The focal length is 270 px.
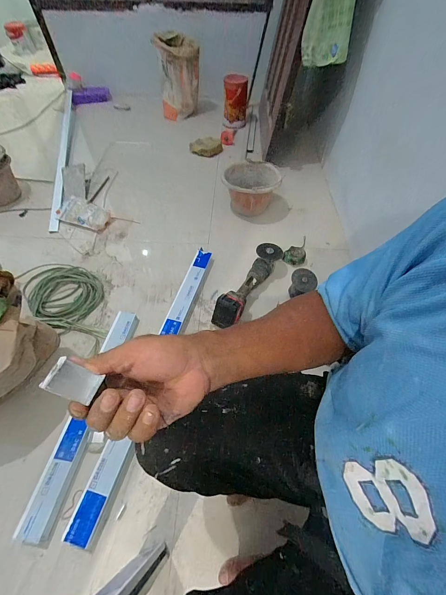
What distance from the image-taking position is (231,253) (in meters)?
1.223

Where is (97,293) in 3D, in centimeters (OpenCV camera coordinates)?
(-45.8, -1.6, 98.9)

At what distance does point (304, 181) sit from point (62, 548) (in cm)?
157.1

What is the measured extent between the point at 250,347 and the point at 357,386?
120 millimetres

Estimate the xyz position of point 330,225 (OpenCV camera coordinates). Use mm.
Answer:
(483, -323, 1201)

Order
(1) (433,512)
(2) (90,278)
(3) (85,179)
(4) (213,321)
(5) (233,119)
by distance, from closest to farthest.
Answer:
(1) (433,512) → (4) (213,321) → (2) (90,278) → (3) (85,179) → (5) (233,119)

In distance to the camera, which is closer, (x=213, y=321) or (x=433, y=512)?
(x=433, y=512)

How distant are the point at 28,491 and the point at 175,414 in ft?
2.238

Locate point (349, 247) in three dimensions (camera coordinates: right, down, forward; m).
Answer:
(0.530, -0.210, 1.122)

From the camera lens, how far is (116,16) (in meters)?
1.572

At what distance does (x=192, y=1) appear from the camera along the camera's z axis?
57.72 inches

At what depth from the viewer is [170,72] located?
4.957 ft

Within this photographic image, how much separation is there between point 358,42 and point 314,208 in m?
0.662

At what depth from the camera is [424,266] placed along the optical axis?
21.6cm

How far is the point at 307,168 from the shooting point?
4.657 ft

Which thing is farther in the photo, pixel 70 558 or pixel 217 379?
pixel 70 558

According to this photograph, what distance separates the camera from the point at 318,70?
1.042m

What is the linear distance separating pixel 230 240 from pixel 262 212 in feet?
0.645

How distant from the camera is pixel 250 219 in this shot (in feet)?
3.992

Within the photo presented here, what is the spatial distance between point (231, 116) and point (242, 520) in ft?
6.457

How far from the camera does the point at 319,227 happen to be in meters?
1.208

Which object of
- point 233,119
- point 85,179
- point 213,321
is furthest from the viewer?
point 233,119

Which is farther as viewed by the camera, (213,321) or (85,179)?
(85,179)
